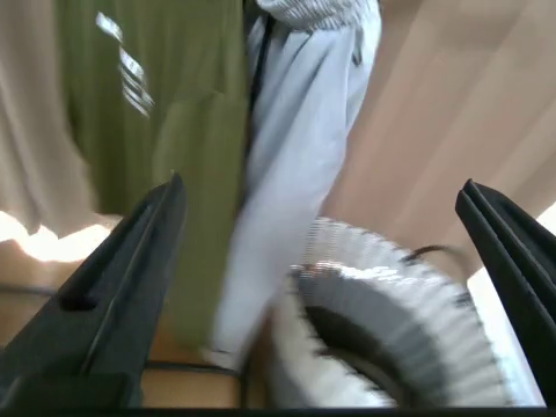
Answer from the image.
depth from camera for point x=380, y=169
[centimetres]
102.4 centimetres or so.
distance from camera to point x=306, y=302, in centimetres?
Looks like 105.7 centimetres.
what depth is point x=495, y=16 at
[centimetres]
Close to 71.9 centimetres.
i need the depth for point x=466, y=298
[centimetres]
I'd estimate 79.0 centimetres.
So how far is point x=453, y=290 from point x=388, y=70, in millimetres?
I'd say 495 millimetres.
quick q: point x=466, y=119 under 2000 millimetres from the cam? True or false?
true
